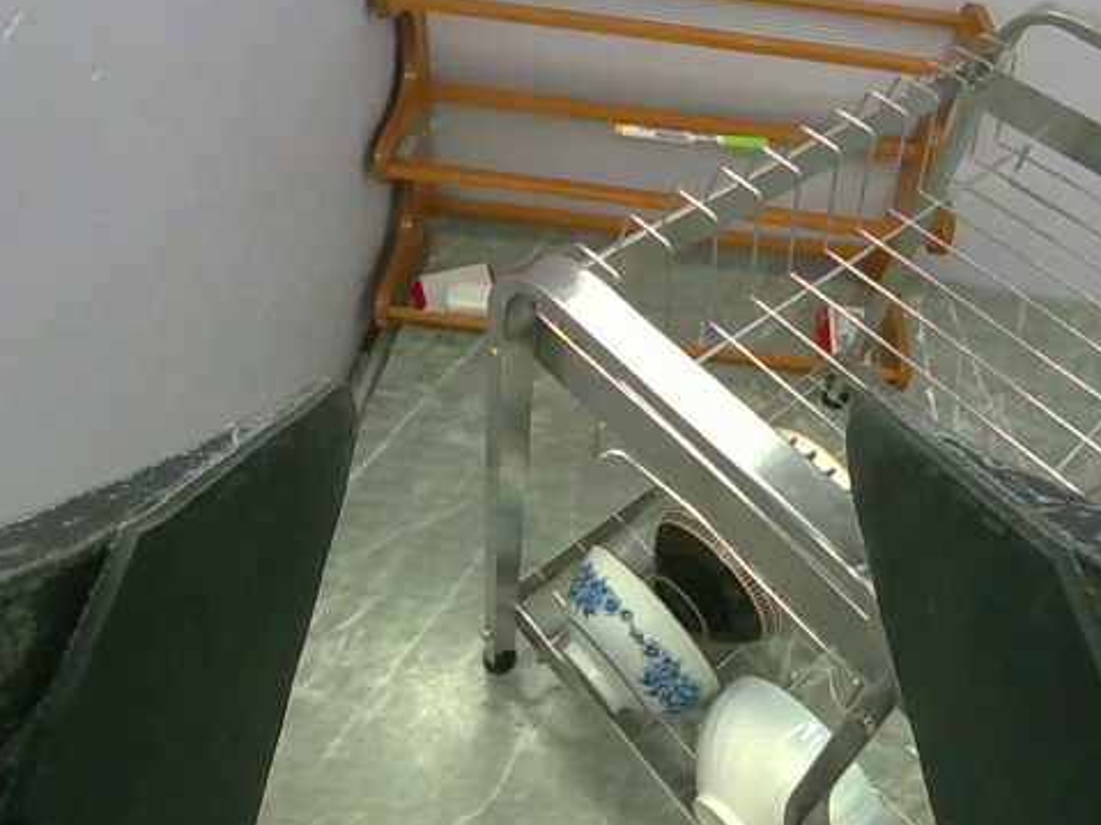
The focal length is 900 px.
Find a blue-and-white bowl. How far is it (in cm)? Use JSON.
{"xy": [642, 635], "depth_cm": 51.5}
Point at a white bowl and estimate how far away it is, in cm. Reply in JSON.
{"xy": [780, 752], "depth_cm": 47.8}
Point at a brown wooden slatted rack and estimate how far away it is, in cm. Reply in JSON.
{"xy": [630, 145], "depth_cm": 87.3}
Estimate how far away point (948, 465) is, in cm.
11.1
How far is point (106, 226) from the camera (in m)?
0.409
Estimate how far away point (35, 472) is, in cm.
38.6
